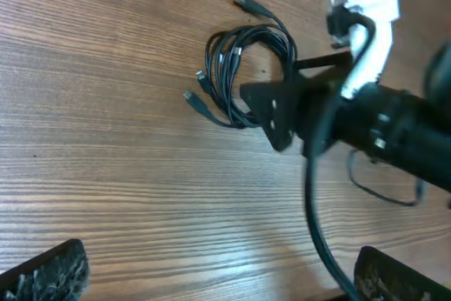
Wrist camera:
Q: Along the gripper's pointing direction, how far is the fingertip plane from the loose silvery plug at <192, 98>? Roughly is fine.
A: About 10 in along the axis.
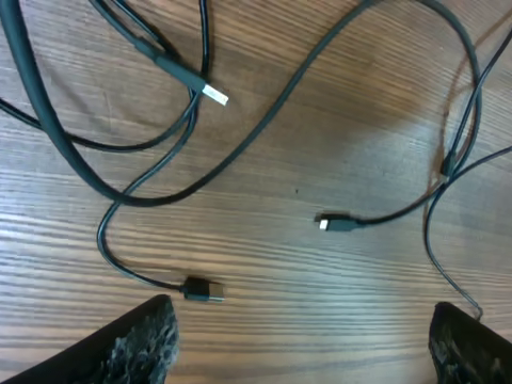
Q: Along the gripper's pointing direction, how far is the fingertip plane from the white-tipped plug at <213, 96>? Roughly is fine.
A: About 5 in along the axis.
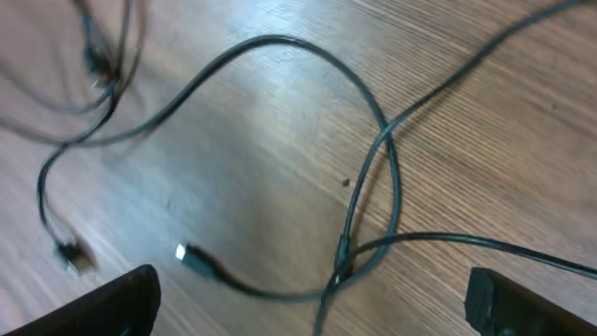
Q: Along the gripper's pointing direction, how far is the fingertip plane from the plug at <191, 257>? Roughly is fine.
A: About 4 in along the axis.
